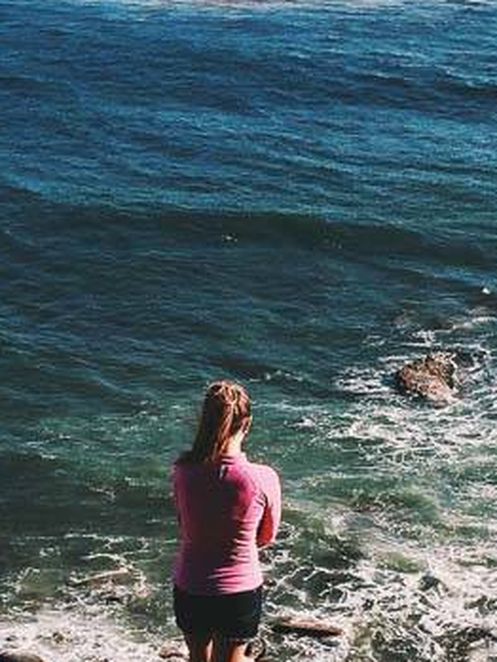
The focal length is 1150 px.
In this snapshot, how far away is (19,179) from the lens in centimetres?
4556

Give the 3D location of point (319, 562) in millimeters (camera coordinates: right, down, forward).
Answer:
(1434, 4660, 22864)

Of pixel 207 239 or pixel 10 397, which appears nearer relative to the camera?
pixel 10 397

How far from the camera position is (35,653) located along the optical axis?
20.3 metres

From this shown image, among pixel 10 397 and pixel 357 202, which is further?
pixel 357 202

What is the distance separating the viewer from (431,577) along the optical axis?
883 inches

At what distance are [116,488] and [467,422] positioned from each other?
29.0 ft

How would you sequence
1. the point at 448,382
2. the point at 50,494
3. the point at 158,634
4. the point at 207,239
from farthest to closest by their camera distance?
the point at 207,239 > the point at 448,382 > the point at 50,494 > the point at 158,634

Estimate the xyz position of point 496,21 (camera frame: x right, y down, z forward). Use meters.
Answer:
(15.42, -19.18, 73.23)

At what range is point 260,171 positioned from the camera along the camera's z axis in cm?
4669

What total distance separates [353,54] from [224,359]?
37.0 meters

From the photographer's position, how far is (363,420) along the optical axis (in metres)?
28.2

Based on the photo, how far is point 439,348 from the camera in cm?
3241

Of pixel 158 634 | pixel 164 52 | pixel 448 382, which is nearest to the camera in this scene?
pixel 158 634

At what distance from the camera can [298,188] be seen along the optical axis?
44.6 meters

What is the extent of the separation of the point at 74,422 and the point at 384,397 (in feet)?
25.8

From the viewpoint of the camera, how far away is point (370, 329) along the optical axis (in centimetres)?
3367

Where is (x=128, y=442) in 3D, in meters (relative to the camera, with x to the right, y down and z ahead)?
(-2.90, 2.70, 27.54)

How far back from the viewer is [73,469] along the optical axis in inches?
1034

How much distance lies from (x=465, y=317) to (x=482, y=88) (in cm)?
2614

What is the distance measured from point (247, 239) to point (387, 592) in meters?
20.1

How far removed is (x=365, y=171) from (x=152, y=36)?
26276 millimetres

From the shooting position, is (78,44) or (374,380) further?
(78,44)
